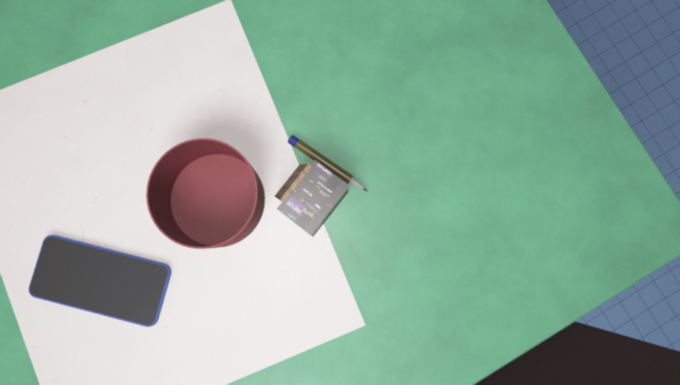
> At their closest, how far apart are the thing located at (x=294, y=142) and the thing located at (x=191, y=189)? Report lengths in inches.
1.9
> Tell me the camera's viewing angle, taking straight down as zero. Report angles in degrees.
6
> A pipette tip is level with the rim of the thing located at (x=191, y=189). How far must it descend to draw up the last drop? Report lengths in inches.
2.8
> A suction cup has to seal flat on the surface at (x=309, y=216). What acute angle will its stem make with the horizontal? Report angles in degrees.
90
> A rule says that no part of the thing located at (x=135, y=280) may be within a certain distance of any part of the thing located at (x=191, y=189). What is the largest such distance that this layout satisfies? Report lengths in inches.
1.4
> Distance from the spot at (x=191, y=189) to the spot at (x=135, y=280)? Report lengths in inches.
4.5
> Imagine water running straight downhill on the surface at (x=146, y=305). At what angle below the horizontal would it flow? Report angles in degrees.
0
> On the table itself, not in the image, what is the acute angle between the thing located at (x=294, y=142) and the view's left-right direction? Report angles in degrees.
34
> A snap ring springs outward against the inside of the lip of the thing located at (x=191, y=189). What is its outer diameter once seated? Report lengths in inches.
4.1
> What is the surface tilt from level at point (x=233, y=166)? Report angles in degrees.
0
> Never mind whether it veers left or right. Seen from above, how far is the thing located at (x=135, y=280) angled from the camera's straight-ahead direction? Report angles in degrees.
76
